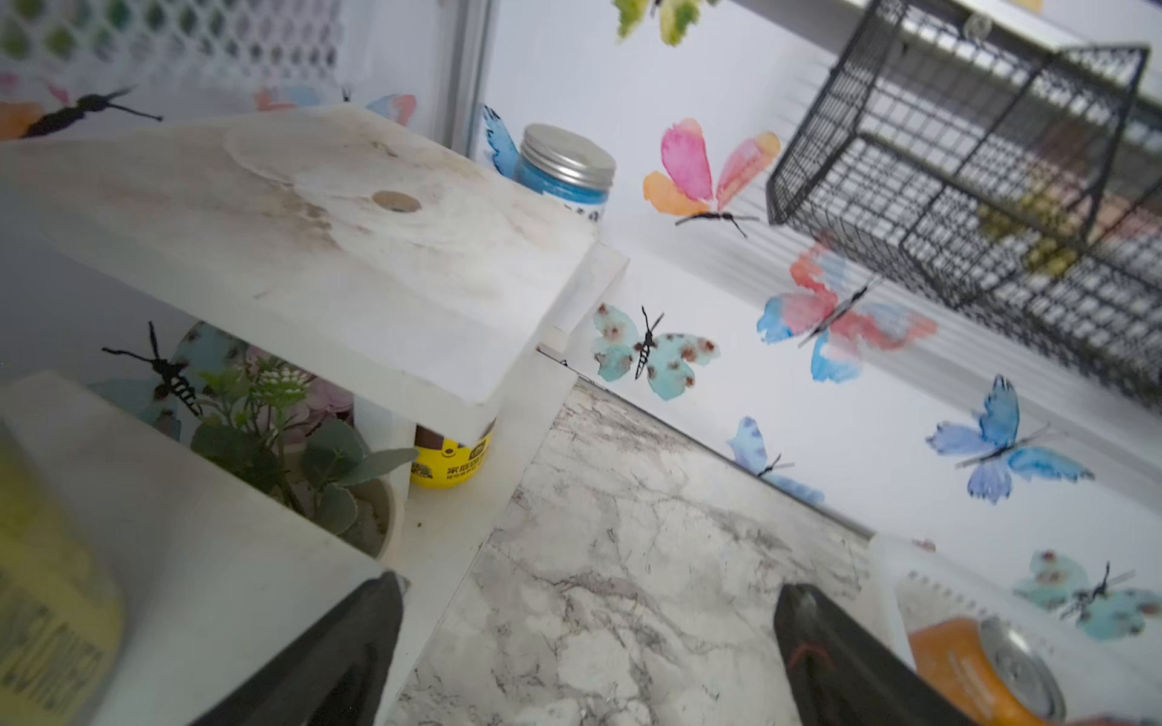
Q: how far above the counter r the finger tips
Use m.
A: The drop is 0.21 m.
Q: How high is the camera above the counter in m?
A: It's 0.31 m up.
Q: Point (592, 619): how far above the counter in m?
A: Its height is 0.00 m.
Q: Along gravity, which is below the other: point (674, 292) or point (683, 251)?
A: Point (674, 292) is lower.
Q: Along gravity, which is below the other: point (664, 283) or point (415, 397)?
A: Point (664, 283) is lower.
